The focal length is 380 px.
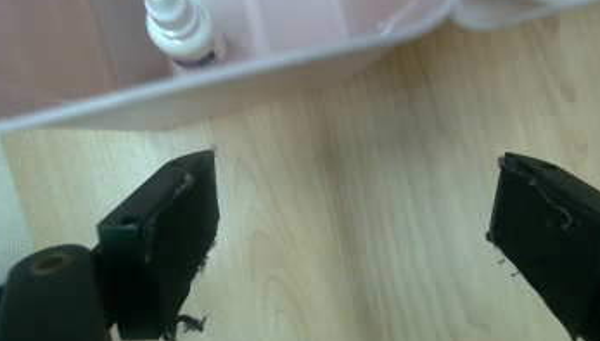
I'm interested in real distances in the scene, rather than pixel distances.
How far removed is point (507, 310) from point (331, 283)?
0.409 ft

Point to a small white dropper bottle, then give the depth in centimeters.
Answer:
[182, 30], 15.6 centimeters

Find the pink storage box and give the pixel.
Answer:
[237,80]

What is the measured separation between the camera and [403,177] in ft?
0.781

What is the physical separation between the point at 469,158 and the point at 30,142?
0.266 meters

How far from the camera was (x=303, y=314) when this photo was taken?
240mm

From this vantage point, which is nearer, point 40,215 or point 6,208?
point 40,215

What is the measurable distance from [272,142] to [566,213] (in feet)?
0.573

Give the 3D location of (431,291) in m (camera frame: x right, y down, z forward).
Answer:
(0.087, 0.080, 0.246)

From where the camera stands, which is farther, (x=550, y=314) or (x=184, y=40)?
(x=550, y=314)

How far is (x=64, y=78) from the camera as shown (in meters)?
0.210

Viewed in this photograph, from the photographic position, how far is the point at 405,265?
24.3 centimetres

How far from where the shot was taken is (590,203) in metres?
0.068

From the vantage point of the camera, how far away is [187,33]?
15.9 cm

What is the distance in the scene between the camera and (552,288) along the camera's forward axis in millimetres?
77

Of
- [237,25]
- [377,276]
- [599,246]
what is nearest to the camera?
[599,246]

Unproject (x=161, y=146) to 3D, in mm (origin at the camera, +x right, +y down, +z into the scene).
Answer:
(-81, -15, 226)

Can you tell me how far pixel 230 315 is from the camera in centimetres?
23.6

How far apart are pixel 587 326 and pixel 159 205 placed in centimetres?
8.3
